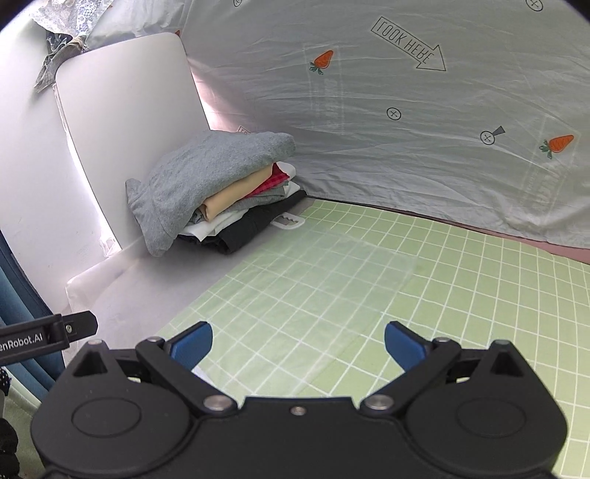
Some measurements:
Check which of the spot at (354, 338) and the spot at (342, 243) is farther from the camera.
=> I'd go with the spot at (342, 243).
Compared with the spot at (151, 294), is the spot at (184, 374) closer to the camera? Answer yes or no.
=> Yes.
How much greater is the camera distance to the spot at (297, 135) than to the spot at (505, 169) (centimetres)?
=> The gap is 25.5 centimeters.
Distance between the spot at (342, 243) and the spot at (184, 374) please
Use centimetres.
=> About 47.2 centimeters apart.
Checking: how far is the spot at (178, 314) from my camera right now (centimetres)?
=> I'd say 44.3 centimeters.
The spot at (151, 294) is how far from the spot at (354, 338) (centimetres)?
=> Straight line: 41.0 centimeters.
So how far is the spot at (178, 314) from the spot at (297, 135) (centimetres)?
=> The distance is about 49.5 centimeters.
